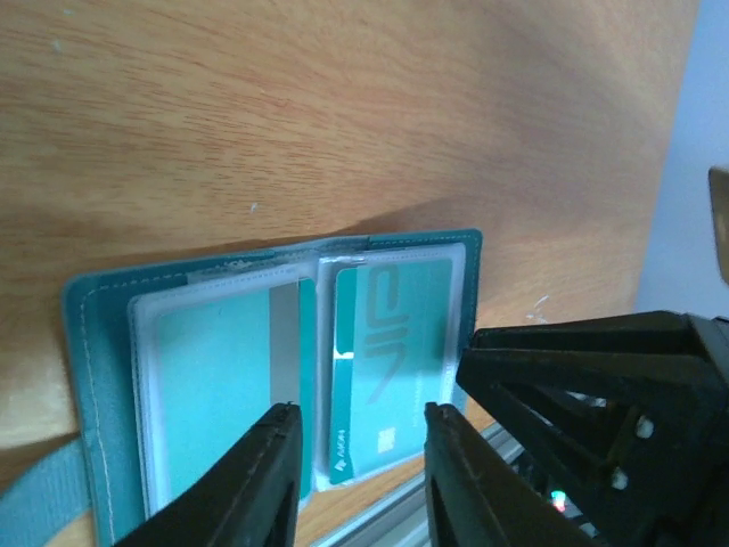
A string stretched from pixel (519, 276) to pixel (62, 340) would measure 26.4 centimetres.
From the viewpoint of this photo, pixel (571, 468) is 15.5 centimetres away.
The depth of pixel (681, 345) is 16.0 centimetres.
